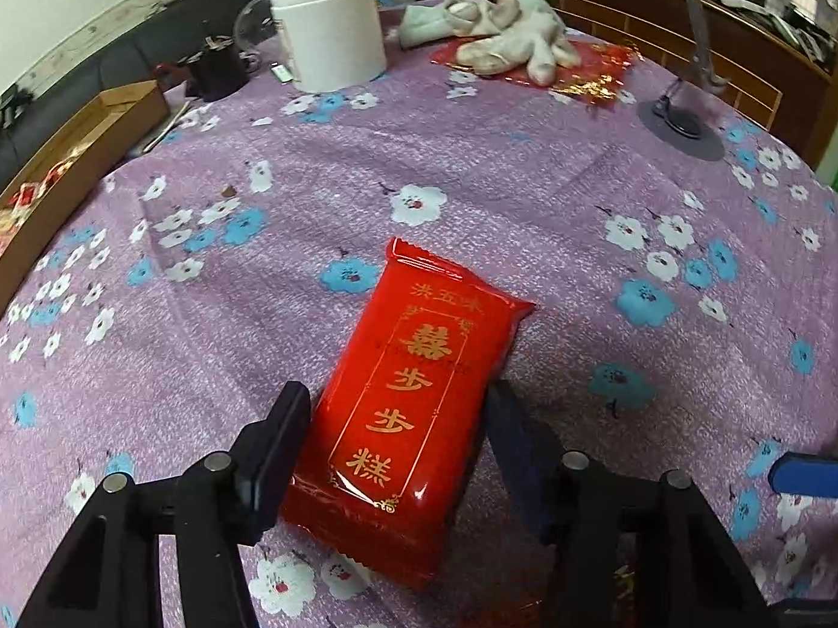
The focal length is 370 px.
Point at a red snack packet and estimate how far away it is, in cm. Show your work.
Position in the image: (414, 404)
Endpoints: (326, 384), (481, 440)
Span in the image = √((481 − 326)² + (440 − 384)²) = 165 px
Physical span ≈ 5.3 cm
Distance from the camera = focal length × physical span ÷ span in the image = 370 × 5.3 ÷ 165 = 11.9 cm
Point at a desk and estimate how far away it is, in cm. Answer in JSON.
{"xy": [535, 187], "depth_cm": 17.1}
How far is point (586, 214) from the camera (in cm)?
16.2
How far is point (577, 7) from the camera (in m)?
0.65
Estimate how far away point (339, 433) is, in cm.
10.7
